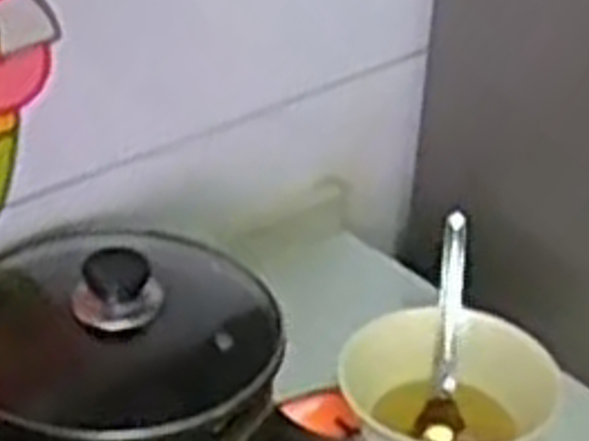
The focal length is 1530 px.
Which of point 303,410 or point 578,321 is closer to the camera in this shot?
point 303,410

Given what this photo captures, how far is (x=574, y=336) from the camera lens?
113.8 cm

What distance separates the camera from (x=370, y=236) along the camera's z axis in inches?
44.44

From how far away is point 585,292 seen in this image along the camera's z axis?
43.28 inches

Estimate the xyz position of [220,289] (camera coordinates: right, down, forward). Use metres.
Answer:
(-0.041, 0.039, 0.870)

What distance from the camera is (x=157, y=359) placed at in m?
0.836

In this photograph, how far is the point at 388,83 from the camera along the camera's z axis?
1.083 metres

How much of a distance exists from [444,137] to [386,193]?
0.210 feet

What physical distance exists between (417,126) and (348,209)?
0.265 ft

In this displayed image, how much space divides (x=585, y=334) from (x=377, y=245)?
169 millimetres

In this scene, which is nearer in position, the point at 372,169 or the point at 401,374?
the point at 401,374

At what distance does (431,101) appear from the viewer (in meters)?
1.073

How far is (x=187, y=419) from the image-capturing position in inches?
31.64

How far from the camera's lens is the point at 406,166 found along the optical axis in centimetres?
110.7

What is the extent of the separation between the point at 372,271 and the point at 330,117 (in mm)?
115

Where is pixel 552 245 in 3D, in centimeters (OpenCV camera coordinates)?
(18.4, 1.8, 108.8)

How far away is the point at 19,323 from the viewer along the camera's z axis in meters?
0.890

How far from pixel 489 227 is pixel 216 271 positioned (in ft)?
0.962

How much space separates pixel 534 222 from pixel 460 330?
0.198 meters

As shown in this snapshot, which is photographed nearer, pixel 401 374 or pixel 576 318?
pixel 401 374

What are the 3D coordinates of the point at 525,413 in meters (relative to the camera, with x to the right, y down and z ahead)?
(0.136, 0.114, 0.901)
